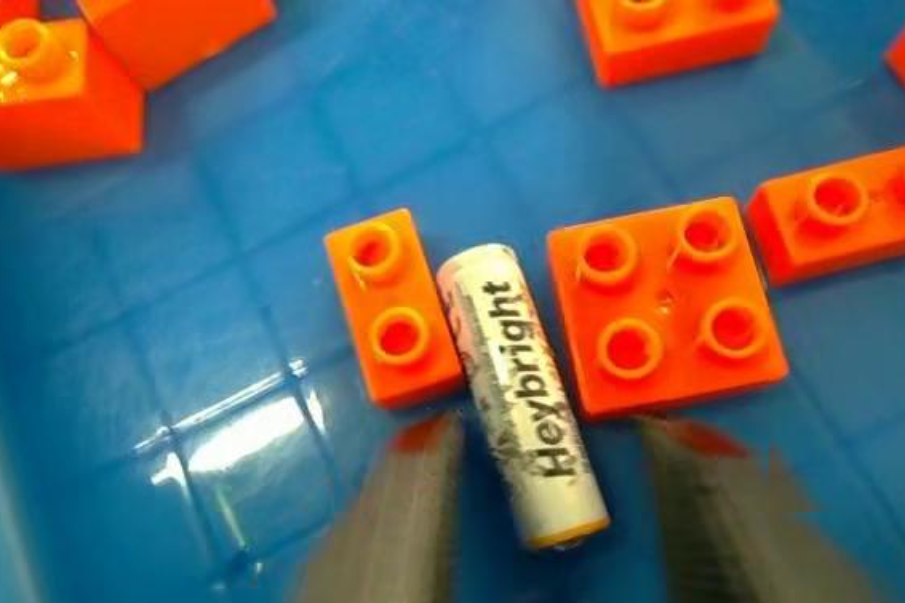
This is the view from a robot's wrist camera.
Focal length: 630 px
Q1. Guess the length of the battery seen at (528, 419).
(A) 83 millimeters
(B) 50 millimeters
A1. (B)

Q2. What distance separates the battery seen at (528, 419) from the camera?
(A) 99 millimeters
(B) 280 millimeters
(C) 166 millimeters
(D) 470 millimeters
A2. (A)

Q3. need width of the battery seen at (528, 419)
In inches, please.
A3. 0.5 inches.

